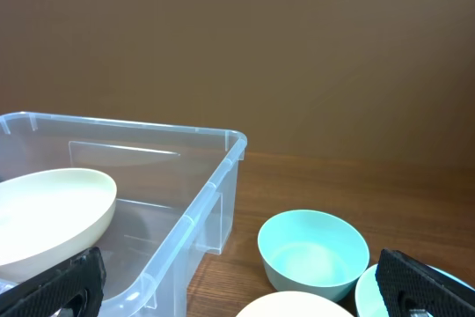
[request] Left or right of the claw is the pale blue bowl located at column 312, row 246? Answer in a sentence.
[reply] For alignment with the pale blue bowl located at column 312, row 246, the direction of travel is right.
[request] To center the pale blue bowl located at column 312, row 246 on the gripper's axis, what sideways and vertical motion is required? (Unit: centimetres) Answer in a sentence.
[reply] To center the pale blue bowl located at column 312, row 246 on the tool axis, the gripper moves 8.1 centimeters to the right and 18.2 centimeters down.
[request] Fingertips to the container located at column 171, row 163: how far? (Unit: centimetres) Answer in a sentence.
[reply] From the fingertips, the distance to the container located at column 171, row 163 comes to 33.2 centimeters.
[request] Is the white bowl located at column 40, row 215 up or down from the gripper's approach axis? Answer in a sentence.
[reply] For pointing at the white bowl located at column 40, row 215, the required vertical shift in the end effector's frame is down.
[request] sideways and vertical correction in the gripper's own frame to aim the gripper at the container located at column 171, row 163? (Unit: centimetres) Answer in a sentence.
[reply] To line the gripper up with the container located at column 171, row 163 in its own frame, it should move 11.1 centimeters to the left and 10.5 centimeters down.
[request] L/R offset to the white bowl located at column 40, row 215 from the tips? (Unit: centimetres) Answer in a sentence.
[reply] Laterally, the white bowl located at column 40, row 215 lies away from the gripper tips by 28.2 centimeters to the left.
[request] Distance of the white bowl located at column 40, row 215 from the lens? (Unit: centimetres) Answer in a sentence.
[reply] The white bowl located at column 40, row 215 has a depth from the camera of 38.3 centimeters.
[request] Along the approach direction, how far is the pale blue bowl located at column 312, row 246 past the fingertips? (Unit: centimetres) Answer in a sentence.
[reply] The along-axis distance from the fingertips to the pale blue bowl located at column 312, row 246 works out to 21.3 centimeters.
